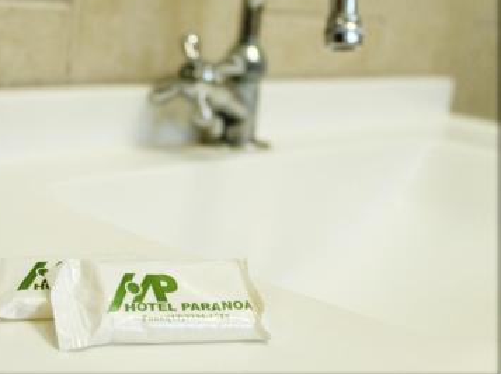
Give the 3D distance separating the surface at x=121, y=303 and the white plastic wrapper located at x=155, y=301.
That's roughly 1.3 centimeters.
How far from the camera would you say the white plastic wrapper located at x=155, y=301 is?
The white plastic wrapper located at x=155, y=301 sits about 46.2 centimeters away.
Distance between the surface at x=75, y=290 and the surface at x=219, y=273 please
Around 5.6 centimeters, point to point.
